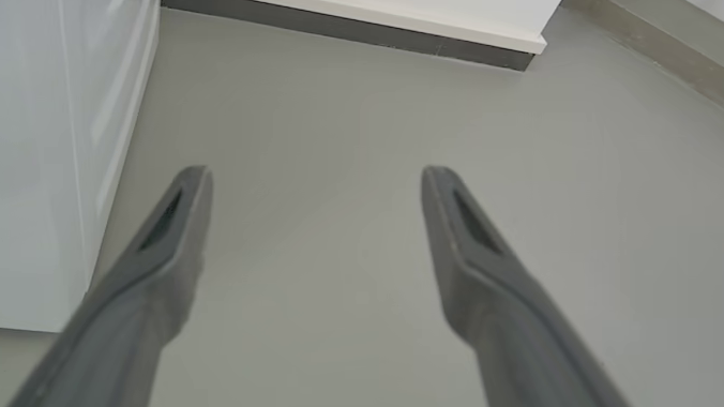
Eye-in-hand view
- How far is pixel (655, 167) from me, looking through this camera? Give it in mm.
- 969 millimeters
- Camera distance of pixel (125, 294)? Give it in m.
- 0.079 meters
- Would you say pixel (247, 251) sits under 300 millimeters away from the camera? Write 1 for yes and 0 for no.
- 0
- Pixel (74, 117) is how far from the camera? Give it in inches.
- 13.4 inches
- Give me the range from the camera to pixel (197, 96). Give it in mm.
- 743 millimeters
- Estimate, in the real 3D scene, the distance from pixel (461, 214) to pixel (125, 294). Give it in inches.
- 2.3 inches
